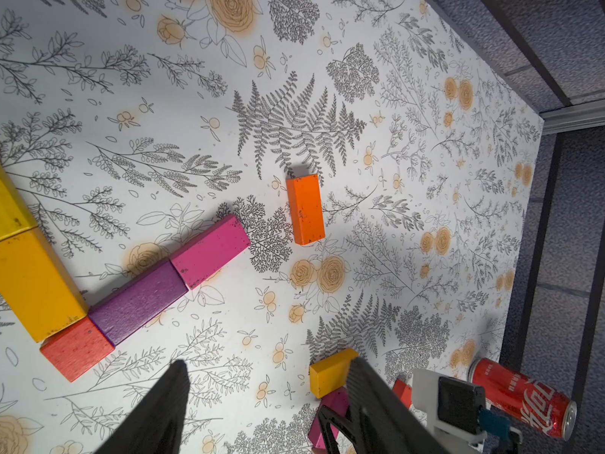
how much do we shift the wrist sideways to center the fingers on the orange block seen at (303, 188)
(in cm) right by 3.5
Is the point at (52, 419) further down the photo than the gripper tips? Yep
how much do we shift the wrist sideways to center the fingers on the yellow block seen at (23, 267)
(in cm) left by 14.3
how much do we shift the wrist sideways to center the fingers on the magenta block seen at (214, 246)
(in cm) left by 4.0
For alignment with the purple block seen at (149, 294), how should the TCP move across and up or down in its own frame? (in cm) left by 8.4 / down by 3.7
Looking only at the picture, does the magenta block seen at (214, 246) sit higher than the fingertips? Yep
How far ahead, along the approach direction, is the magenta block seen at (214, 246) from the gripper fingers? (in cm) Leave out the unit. 11.2
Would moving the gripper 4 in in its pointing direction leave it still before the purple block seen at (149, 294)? Nope
